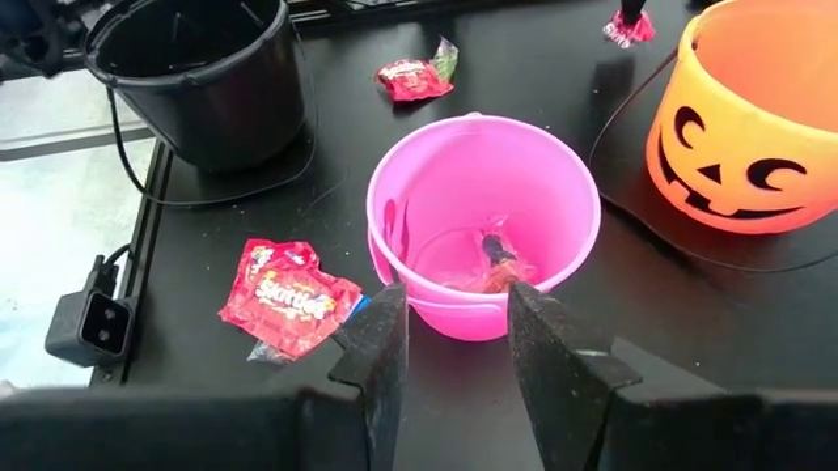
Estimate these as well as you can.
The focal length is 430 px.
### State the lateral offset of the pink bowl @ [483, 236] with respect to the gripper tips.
Right by 46 millimeters.

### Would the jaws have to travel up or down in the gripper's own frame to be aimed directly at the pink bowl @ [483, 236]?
Down.

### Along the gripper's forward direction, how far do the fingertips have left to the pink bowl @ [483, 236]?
About 256 millimeters.

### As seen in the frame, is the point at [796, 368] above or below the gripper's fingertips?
Below.

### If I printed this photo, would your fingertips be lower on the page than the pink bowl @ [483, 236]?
Yes.

